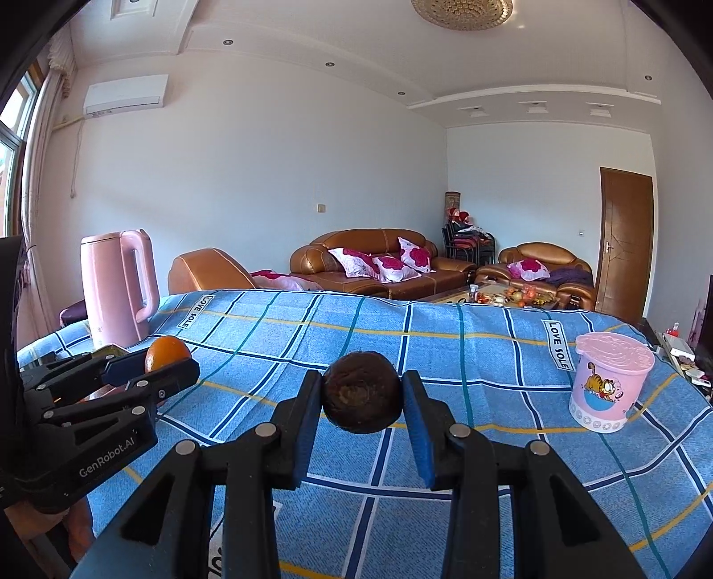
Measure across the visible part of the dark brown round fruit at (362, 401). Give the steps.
Physical size ≈ 3.7 cm
Opposite edges: (362, 351), (362, 434)
Size in the image = 434 − 351 = 83 px
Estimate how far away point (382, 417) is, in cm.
10.8
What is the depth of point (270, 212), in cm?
242.5
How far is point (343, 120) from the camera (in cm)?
266.3
